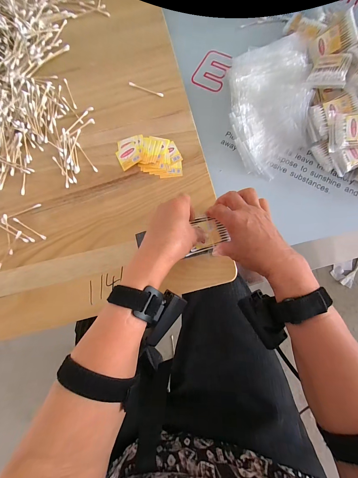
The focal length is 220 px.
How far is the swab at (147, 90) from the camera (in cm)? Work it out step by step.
Opposite edges: (128, 83), (163, 96)
Real span ~ 7.0 cm
Span in the image = sqrt((163 - 128)**2 + (96 - 83)**2) = 37 px
Distance = focal length * real span / span in the image = 220 * 7.0 / 37 = 41.6 cm
